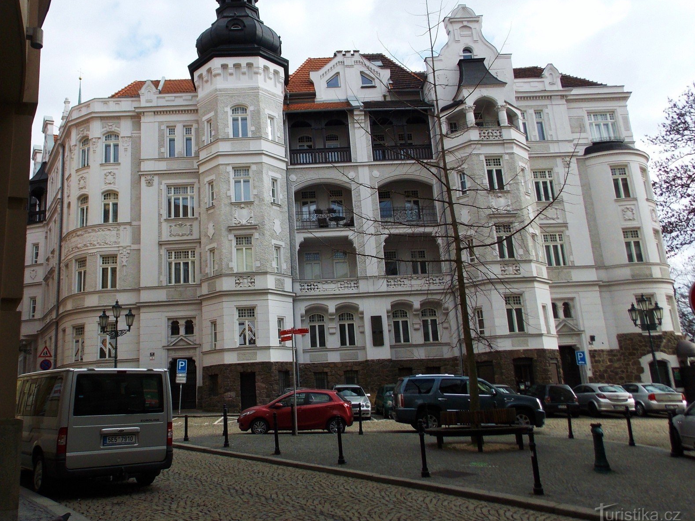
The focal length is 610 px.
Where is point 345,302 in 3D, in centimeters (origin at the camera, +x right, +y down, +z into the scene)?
(-14, 254, 3744)

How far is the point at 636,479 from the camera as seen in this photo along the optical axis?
35.8ft

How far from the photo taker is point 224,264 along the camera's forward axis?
34.4m

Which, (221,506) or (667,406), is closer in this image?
(221,506)

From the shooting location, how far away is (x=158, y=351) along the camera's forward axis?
35247 millimetres

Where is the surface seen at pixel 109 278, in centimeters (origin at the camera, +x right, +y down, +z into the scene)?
(-1429, 107, 3579)

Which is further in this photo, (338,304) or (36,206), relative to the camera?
(36,206)

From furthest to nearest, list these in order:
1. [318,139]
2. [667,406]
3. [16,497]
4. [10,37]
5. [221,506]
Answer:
[318,139] → [667,406] → [221,506] → [16,497] → [10,37]

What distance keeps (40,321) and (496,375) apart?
31.9 meters

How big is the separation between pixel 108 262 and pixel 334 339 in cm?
1447

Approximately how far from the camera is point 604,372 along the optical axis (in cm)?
3874

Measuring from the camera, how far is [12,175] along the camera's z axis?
5.24 m

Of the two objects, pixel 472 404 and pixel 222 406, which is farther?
pixel 222 406

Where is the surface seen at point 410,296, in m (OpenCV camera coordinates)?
(3.77, 2.17, 37.92)

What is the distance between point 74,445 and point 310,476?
4.40 m

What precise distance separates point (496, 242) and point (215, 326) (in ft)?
72.6

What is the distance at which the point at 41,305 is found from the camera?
145ft

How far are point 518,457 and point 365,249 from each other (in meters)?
25.3

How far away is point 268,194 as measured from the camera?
35.9 m

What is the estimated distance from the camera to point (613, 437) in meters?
18.1

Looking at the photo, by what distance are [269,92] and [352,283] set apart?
12.9 meters

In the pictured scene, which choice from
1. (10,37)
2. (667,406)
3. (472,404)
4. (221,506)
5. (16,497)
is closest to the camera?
(10,37)

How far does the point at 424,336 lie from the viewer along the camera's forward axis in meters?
38.1
